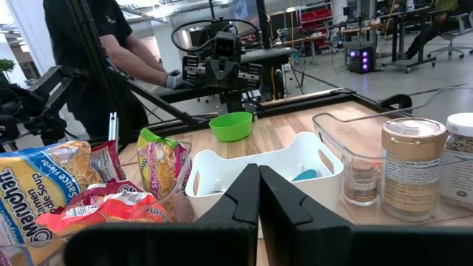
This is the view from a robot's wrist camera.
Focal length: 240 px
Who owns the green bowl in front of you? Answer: I can't tell from the photo.
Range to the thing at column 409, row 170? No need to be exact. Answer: 263 mm
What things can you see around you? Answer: I see bags of snacks, a green bowl, a white tub with handles, some jars, clear bins, a wooden table, a robot arm and a person in dark clothes.
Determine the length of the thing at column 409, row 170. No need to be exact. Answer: 125 mm
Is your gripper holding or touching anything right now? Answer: No, my gripper doesn't appear to be holding anything.
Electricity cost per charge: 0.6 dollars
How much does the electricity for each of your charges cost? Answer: 0.6 dollars.
